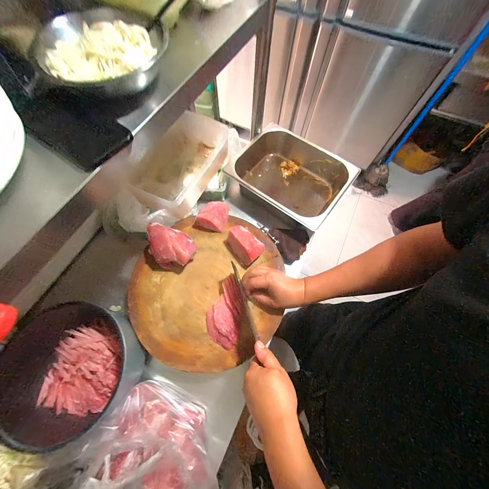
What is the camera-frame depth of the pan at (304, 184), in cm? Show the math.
Opposite edges: (247, 145), (338, 202)
Real size parallel to the image plane ≈ 34.0 cm
Apparent size = √((338 - 247)² + (202 - 145)²) = 107 px
Focal length ≈ 220 px
Distance = focal length × real size / apparent size = 220 × 34.0 / 107 = 69.9 cm
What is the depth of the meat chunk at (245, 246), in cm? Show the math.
Opposite edges: (229, 229), (258, 257)
Real size parallel to the image plane ≈ 9.8 cm
Apparent size = √((258 - 229)² + (257 - 229)²) = 40 px
Distance = focal length × real size / apparent size = 220 × 9.8 / 40 = 53.9 cm
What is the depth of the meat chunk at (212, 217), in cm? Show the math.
Opposite edges: (196, 214), (227, 222)
Real size parallel to the image plane ≈ 8.3 cm
Apparent size = √((227 - 196)² + (222 - 214)²) = 32 px
Distance = focal length × real size / apparent size = 220 × 8.3 / 32 = 57.1 cm
